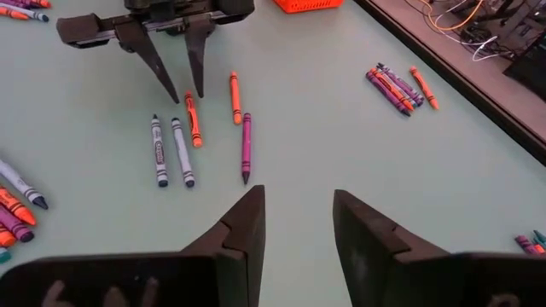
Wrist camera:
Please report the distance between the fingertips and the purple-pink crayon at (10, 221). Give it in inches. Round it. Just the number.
9
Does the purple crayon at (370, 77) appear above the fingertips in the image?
yes
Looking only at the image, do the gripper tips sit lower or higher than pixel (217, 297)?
higher
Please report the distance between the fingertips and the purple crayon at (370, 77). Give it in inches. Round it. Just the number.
13
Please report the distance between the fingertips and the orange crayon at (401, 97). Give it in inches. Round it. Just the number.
13
